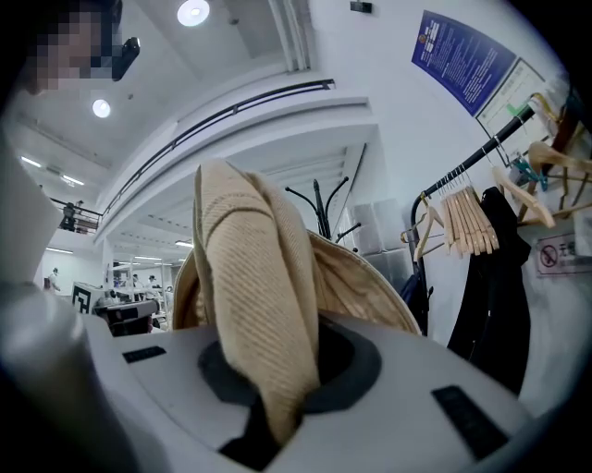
the spot at x=342, y=212 distance to camera: 2.97 m
closer one (the spot at x=191, y=183, the spot at x=298, y=174): The spot at x=191, y=183
sensor-to-spot at x=289, y=168 distance: 1.77 m
estimated depth of the spot at x=177, y=237: 3.27 m
lens-to-spot at x=302, y=207 distance: 3.12 m
